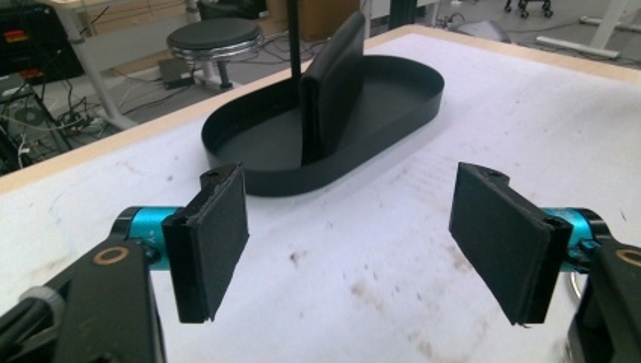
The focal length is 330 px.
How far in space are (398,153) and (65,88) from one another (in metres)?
2.46

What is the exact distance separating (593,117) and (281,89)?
1.168ft

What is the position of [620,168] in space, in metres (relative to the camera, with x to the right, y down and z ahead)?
(0.272, -0.012, 0.295)

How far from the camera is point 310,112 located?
26.1 cm

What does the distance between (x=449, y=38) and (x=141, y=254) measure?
27.58 inches

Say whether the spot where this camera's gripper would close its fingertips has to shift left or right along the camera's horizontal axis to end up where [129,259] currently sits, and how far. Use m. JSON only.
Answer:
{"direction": "left", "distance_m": 0.048}

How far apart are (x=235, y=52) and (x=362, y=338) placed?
3.384 ft

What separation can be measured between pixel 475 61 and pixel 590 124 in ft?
0.66

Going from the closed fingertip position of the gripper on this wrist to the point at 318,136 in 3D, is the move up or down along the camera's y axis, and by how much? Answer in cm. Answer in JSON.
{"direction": "up", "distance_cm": 4.5}

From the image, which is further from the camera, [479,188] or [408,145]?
[408,145]

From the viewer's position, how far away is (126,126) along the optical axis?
1.54 metres

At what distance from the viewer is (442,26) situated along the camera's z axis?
2.51 metres

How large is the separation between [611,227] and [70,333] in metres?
0.32

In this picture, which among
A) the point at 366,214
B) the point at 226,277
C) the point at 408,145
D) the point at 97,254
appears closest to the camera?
the point at 97,254

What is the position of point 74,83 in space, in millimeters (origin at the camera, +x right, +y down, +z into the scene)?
(-1585, -628, 2097)

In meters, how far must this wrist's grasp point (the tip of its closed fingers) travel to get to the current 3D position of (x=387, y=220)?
0.15

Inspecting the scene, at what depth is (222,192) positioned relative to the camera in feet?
0.29

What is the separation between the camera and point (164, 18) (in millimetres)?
1594

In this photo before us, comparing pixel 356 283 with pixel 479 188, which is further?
pixel 356 283

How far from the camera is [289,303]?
20.9 cm

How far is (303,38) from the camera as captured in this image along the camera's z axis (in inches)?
100.99

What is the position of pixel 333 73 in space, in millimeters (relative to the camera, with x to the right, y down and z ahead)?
(11, -90, 275)

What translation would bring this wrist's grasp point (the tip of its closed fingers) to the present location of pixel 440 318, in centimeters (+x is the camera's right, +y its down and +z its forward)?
(6.3, 7.5, 8.3)

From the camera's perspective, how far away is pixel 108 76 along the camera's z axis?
211.5 centimetres

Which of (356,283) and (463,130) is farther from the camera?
(463,130)

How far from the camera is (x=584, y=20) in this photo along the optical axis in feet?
8.76

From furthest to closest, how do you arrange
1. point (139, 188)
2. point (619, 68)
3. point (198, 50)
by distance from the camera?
point (198, 50)
point (619, 68)
point (139, 188)
